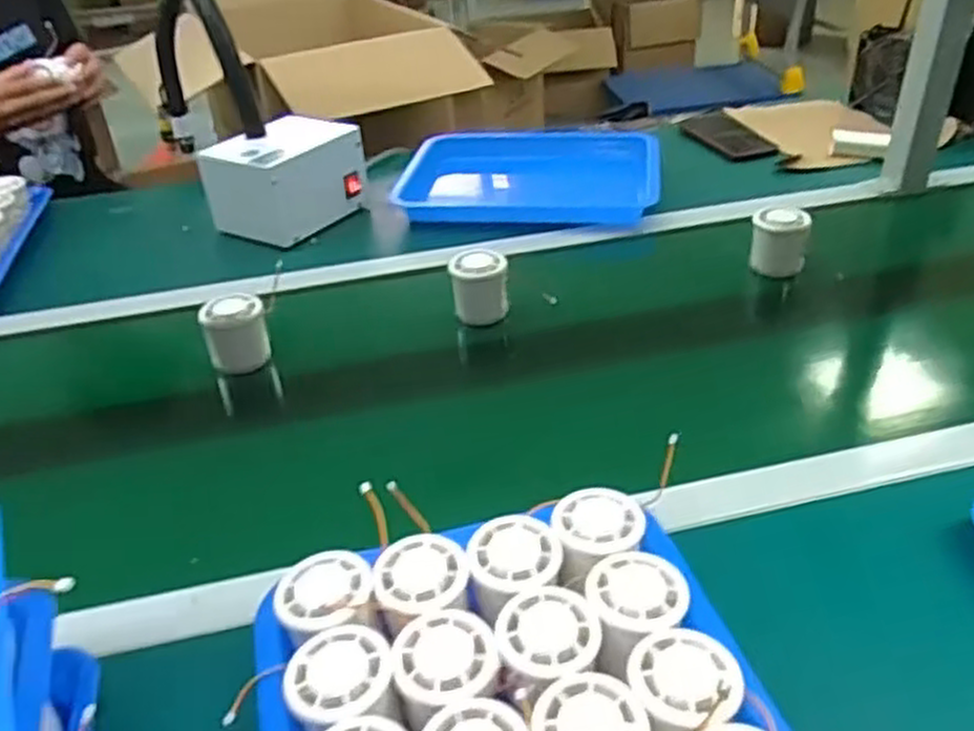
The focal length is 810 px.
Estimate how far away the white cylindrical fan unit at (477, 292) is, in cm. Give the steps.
Edges: (477, 248), (477, 327)
Physical size ~ 8.0 cm
Apparent size = 327 - 248 = 79 px
Depth = focal length * physical size / apparent size = 810 * 8.0 / 79 = 82.0 cm
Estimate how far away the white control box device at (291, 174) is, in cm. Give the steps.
Edges: (200, 181), (366, 181)
Physical size ~ 20.9 cm
Apparent size = 366 - 200 = 166 px
Depth = focal length * physical size / apparent size = 810 * 20.9 / 166 = 102.0 cm
